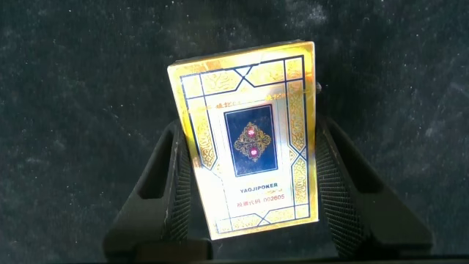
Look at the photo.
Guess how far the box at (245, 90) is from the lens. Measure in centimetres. Roughly 10.4 centimetres.
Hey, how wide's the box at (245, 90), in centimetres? I'd estimate 6.1 centimetres.
